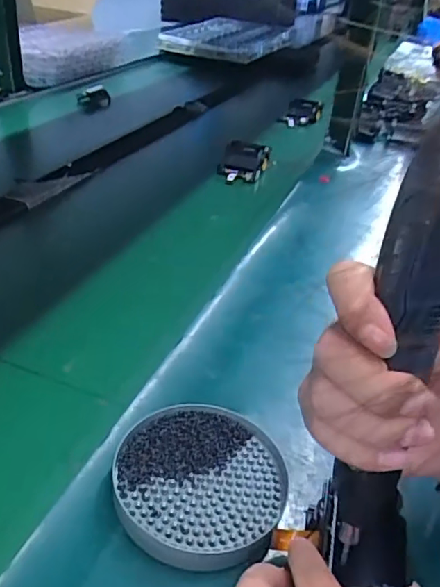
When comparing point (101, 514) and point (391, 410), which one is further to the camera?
point (101, 514)

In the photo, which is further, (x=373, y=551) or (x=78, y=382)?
(x=78, y=382)

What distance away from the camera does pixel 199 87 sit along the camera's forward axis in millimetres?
1246

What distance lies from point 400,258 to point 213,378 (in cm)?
23.8

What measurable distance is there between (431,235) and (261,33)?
1.544 meters

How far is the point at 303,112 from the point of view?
1121 mm

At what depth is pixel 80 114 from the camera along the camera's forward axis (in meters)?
1.075

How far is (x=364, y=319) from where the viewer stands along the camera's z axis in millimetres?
229

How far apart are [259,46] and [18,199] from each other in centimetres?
106.9

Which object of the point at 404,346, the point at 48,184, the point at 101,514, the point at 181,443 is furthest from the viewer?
the point at 48,184

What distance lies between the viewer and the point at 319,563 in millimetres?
284

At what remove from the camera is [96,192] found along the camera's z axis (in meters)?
0.831

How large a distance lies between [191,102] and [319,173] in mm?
392

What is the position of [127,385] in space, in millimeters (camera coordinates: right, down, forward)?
(-79, 78, 448)

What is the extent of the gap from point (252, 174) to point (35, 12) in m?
1.337

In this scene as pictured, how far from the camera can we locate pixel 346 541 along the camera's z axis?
28.3 cm

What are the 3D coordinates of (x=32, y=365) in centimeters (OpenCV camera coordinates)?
(-16.0, 6.1, 45.0)

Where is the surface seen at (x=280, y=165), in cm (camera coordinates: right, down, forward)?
(9.9, -21.1, 89.1)

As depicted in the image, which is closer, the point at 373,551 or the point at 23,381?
the point at 373,551

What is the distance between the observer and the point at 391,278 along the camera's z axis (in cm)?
23.3

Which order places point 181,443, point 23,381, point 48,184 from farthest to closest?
point 48,184 > point 23,381 > point 181,443

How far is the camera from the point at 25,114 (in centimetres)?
105.8

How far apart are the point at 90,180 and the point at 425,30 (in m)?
1.683
